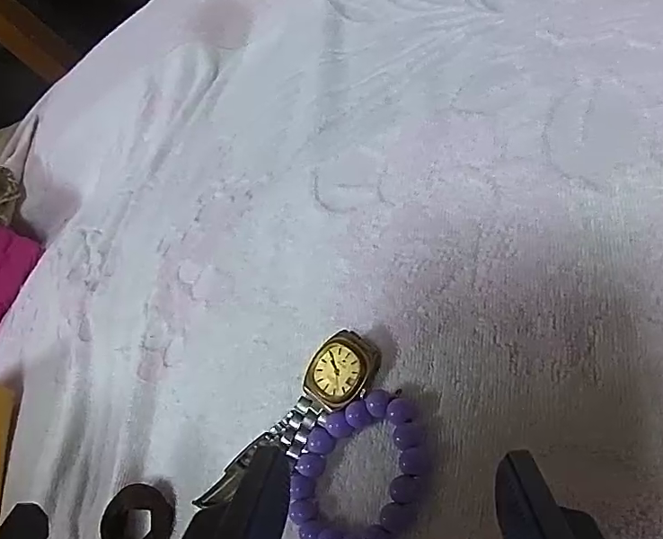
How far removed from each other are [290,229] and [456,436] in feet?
0.469

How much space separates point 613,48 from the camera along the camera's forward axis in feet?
0.689

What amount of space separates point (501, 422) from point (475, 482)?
20 millimetres

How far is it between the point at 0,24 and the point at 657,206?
3.489ft

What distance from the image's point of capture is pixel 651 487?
0.121 m

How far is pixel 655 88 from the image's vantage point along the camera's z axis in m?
0.187

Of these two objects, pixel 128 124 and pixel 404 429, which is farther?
pixel 128 124

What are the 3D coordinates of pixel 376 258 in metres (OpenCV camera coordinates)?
(0.019, -0.005, 0.227)

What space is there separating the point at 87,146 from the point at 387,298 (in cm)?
56.0

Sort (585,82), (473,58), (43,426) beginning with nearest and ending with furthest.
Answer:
(585,82)
(473,58)
(43,426)

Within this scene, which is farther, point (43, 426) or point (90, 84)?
point (90, 84)

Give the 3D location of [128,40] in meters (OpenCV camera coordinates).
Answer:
(-0.271, -0.302, 0.647)

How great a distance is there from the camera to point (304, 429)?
19.9 centimetres

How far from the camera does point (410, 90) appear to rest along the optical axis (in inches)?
10.89

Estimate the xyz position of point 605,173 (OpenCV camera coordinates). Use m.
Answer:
(0.099, -0.037, 0.182)

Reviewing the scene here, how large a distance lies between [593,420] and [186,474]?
0.587ft

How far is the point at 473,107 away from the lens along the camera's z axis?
23.9 centimetres

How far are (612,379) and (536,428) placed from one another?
1.06 inches

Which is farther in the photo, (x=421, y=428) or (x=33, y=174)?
(x=33, y=174)

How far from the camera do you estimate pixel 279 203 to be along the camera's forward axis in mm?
290

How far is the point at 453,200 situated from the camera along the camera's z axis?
218 mm

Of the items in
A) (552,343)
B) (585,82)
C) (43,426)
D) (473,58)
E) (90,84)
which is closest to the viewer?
(552,343)

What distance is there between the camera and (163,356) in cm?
29.6
